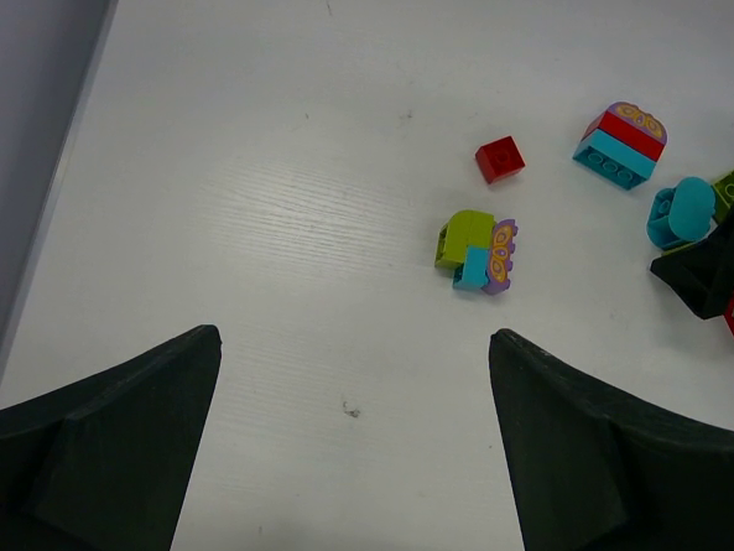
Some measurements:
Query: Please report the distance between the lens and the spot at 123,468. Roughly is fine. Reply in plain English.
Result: Roughly 92 millimeters from the viewpoint.
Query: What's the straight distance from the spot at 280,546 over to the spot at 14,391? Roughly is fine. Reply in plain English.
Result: Somewhere around 246 millimeters.
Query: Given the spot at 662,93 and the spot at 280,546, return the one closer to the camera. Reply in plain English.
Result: Pretty sure it's the spot at 280,546.
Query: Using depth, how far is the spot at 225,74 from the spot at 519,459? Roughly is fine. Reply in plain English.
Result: Somewhere around 435 millimeters.
